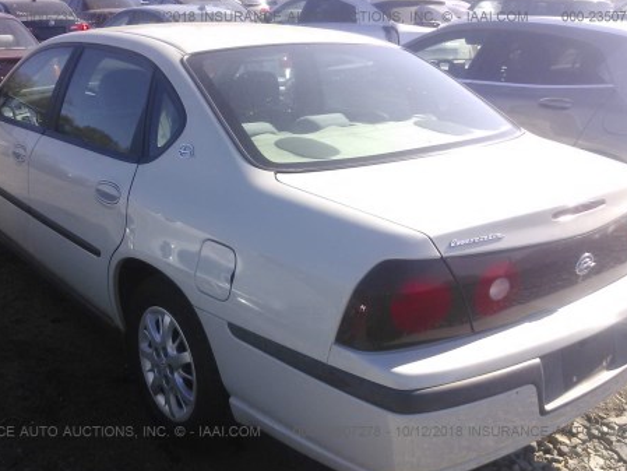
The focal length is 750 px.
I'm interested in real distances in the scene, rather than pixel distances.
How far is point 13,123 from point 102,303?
1.51 metres

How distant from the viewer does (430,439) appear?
221cm

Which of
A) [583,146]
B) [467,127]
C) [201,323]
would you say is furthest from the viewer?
[583,146]

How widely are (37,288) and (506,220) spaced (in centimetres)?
336

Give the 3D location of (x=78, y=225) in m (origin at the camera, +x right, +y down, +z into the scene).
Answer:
(-1.11, -0.05, 3.53)

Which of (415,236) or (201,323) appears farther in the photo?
(201,323)

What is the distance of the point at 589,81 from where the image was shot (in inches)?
205

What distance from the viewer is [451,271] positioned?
2250 millimetres

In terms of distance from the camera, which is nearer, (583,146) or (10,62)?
(583,146)

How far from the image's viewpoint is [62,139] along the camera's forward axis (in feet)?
12.4

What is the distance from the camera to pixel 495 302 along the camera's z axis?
92.5 inches

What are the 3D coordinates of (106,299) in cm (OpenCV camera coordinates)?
(-95, 30, 343)

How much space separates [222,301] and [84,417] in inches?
47.1

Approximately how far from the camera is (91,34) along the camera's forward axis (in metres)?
3.93

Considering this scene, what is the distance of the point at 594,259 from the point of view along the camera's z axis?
2669mm

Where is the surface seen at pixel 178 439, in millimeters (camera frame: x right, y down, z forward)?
(-562, 847, 3081)

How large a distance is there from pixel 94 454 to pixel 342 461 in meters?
1.27

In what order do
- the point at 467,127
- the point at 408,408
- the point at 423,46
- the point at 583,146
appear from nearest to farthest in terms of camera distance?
1. the point at 408,408
2. the point at 467,127
3. the point at 583,146
4. the point at 423,46

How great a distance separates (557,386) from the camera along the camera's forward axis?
2.46m

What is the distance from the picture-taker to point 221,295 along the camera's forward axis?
8.58 feet

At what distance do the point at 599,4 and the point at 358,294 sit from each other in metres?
14.0

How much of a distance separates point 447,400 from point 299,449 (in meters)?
0.57

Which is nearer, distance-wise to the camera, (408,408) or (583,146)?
(408,408)
